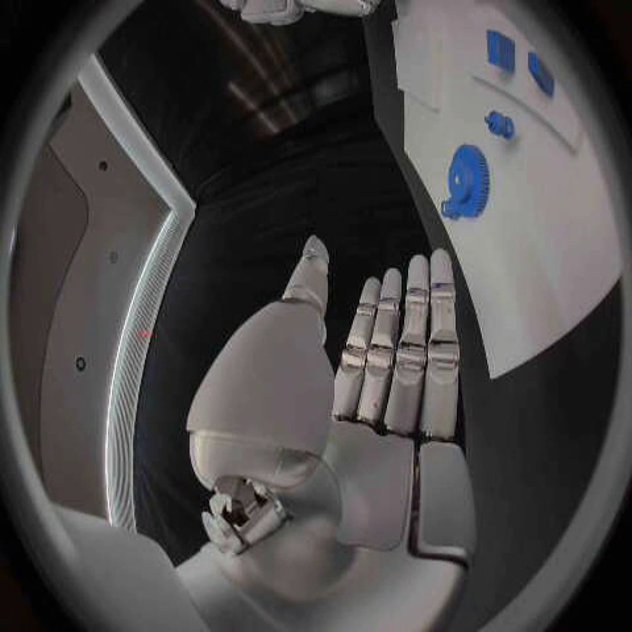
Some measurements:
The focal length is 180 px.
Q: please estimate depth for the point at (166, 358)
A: About 96.5 cm
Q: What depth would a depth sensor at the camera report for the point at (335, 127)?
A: About 101.2 cm
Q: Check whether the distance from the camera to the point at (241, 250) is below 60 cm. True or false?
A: False
